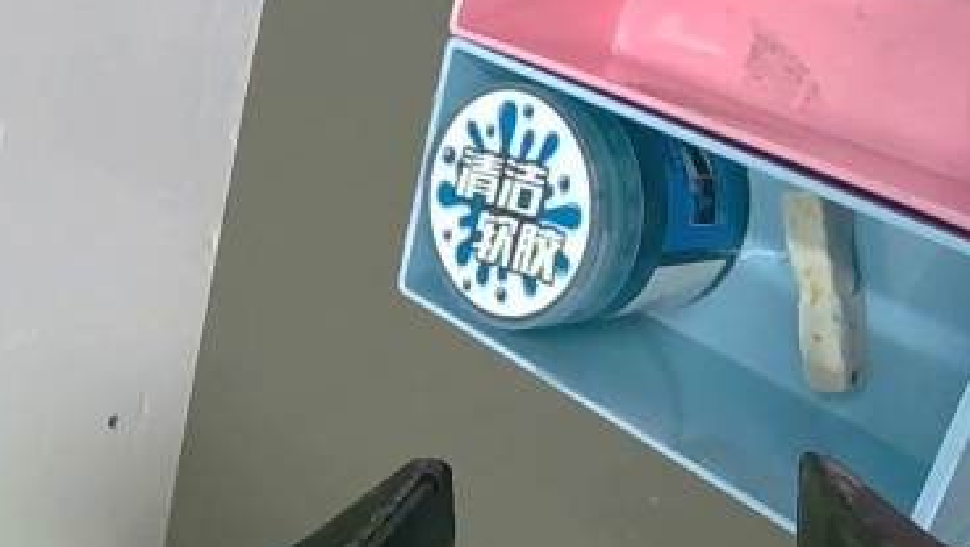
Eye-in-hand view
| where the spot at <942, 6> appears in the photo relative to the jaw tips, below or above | above |
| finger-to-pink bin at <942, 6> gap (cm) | 18.3 |
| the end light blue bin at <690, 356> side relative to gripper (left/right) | right |
